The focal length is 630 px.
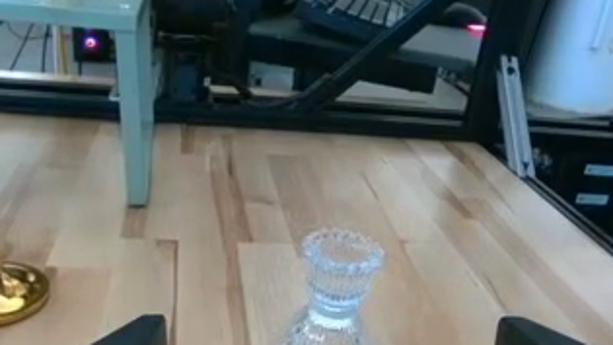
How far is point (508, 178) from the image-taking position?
2.175 feet

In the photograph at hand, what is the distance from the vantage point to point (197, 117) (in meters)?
0.692

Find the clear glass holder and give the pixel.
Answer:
(322, 344)

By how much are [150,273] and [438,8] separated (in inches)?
20.08

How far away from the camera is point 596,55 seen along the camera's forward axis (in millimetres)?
3523

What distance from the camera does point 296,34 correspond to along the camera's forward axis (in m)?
0.904

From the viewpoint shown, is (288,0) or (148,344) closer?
(148,344)

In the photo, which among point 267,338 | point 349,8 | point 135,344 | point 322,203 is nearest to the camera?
point 135,344

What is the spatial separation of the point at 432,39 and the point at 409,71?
0.081 metres

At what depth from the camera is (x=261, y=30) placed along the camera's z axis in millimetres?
905

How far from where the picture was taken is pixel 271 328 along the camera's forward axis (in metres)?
0.372

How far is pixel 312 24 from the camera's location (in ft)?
3.071

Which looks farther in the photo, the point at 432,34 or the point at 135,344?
the point at 432,34

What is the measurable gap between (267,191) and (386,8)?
1.626 feet

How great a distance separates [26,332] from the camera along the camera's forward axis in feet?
1.108

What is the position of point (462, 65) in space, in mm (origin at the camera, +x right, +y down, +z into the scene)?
(210, -143, 881)

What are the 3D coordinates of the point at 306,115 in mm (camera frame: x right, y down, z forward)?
(-1, -62, 721)

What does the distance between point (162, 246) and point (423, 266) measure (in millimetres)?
192
